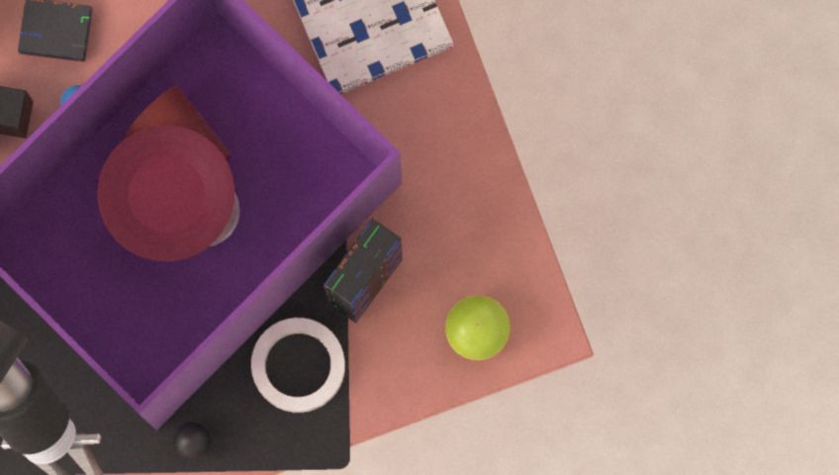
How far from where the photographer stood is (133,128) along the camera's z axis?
3.574m

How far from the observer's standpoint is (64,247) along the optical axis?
364.9 centimetres

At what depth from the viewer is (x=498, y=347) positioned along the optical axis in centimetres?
358.6

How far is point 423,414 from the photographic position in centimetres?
362.5

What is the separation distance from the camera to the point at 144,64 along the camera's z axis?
3590mm

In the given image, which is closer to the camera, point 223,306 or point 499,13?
point 223,306

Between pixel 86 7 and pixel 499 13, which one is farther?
pixel 499 13

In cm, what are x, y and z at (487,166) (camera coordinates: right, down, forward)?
(7.8, -8.2, 366.4)

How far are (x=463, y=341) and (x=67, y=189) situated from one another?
1.623ft

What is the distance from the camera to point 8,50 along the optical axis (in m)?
3.684

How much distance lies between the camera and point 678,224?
4398mm

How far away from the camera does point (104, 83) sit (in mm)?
3501

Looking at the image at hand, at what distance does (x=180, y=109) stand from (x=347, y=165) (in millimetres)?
214

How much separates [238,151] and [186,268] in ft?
0.487

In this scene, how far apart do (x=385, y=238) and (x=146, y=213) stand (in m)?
0.284

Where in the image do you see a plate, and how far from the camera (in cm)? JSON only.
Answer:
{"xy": [165, 193], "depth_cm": 356.2}

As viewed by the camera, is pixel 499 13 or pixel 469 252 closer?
pixel 469 252

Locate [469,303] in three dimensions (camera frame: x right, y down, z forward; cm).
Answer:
(5.7, 7.4, 358.3)
